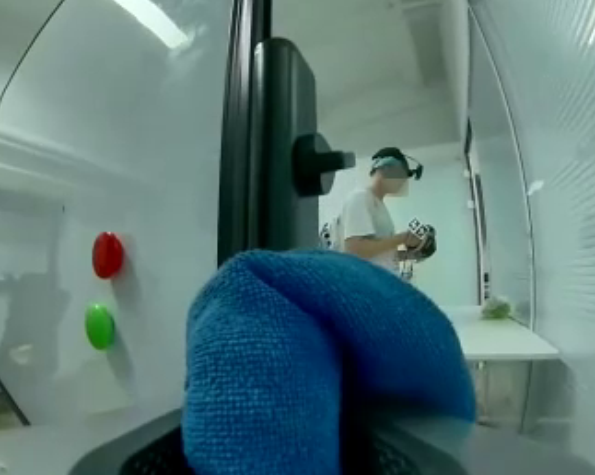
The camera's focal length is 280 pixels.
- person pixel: column 380, row 212
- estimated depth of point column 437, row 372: 0.08 m
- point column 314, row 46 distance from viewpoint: 2.27 m
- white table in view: Yes
